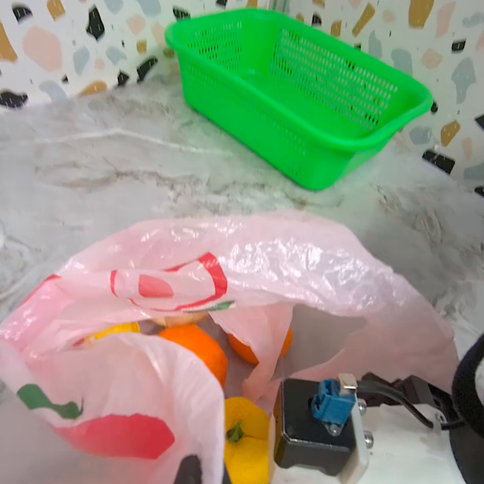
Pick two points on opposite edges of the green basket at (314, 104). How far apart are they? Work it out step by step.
Physical span ≈ 35.3 cm
Opposite edges: (166, 32), (384, 145)
Span in the image = √((384 − 166)² + (145 − 32)²) = 246 px
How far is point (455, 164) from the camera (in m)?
0.617
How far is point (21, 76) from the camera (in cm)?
54.2
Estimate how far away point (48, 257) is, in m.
0.379
